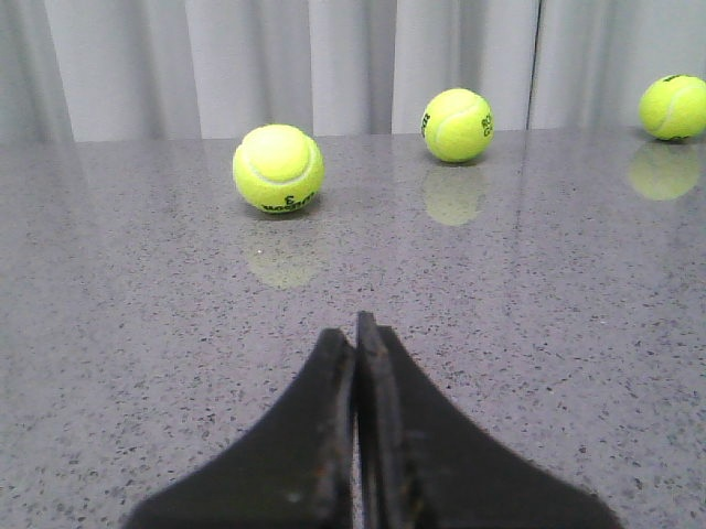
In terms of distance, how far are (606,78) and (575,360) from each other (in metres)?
0.493

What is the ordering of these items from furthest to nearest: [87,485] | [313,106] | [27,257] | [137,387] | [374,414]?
[313,106]
[27,257]
[137,387]
[87,485]
[374,414]

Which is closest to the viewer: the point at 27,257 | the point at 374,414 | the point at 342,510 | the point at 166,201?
the point at 342,510

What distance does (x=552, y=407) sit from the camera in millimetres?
216

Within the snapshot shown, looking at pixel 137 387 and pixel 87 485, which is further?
pixel 137 387

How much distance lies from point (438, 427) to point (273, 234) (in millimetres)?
316

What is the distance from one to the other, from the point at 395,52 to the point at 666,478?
500 mm

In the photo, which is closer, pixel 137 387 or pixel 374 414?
pixel 374 414

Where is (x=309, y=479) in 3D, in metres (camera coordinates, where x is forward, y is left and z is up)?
(0.061, 0.005, -0.027)

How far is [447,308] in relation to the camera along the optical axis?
284 mm

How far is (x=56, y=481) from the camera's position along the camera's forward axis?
197 mm

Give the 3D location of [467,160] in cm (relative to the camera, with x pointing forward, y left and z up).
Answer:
(52.1, -10.9, 7.7)

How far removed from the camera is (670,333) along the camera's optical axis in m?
0.254

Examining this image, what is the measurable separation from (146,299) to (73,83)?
40.5 centimetres

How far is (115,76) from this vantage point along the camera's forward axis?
611 mm

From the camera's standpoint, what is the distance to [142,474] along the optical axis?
19.7 cm

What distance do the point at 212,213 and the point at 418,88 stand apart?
301 millimetres

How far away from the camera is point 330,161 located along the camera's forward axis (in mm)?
541

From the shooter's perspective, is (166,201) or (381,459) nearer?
(381,459)

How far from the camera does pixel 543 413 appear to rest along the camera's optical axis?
0.213m

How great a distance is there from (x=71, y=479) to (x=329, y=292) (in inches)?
5.93

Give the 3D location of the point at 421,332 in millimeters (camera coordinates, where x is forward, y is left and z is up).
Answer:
(266, -33, -45)

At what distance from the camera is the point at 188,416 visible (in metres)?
0.223
